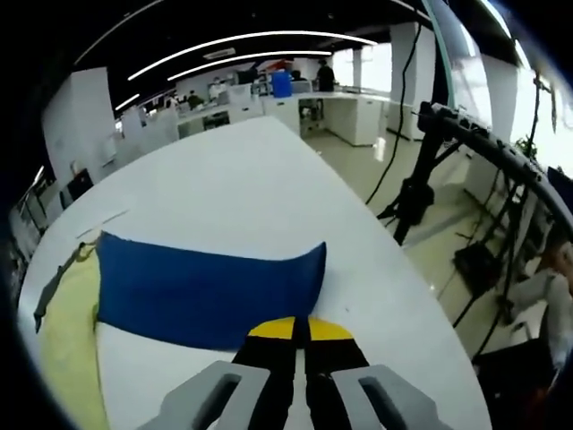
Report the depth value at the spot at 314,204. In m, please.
0.27m
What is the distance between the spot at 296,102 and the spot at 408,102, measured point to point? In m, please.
2.44m
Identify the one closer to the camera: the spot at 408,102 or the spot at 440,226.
The spot at 440,226
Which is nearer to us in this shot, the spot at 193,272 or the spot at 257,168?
The spot at 193,272
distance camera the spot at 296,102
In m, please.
1.83m
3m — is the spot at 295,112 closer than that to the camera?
Yes
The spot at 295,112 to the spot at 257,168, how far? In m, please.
1.97m
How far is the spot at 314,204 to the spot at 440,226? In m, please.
1.55m
